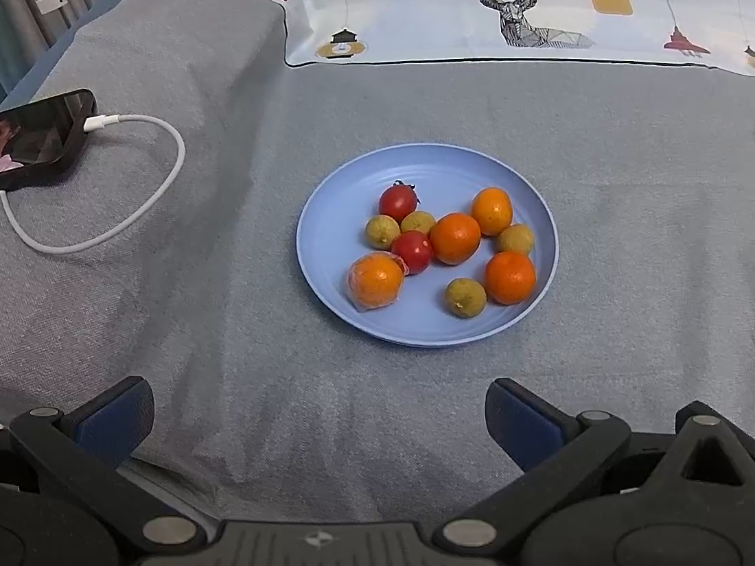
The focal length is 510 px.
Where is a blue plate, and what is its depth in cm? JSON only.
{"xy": [446, 176], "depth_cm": 42.3}
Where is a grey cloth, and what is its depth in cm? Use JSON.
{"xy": [721, 213], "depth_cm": 36.3}
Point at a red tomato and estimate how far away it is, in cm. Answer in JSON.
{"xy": [412, 248], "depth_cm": 36.0}
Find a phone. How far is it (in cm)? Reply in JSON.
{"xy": [15, 148], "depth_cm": 26.8}
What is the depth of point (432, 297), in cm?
35.9
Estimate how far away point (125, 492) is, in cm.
6.8
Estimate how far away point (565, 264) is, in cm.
36.5
